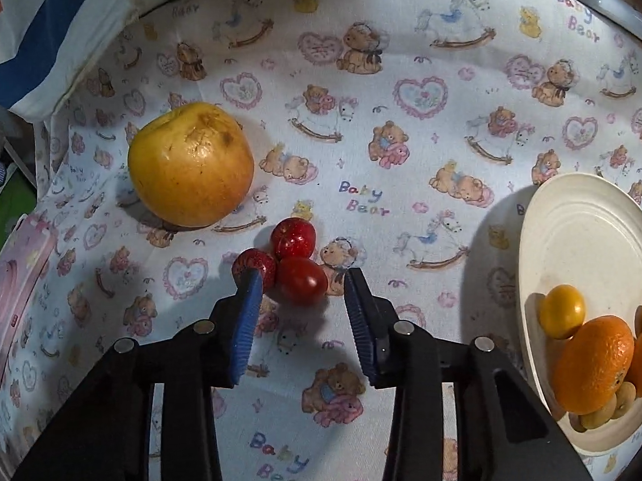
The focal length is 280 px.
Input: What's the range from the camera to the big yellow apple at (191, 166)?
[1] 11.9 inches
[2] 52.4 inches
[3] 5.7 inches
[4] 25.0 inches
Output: 3
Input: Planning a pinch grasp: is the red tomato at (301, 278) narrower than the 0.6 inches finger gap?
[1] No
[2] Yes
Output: 1
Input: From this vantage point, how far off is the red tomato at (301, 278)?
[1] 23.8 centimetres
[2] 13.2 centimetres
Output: 2
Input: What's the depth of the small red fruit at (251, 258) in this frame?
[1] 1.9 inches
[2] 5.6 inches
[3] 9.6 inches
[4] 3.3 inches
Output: 2
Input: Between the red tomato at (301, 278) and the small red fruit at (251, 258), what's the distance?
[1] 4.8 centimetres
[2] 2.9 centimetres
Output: 2
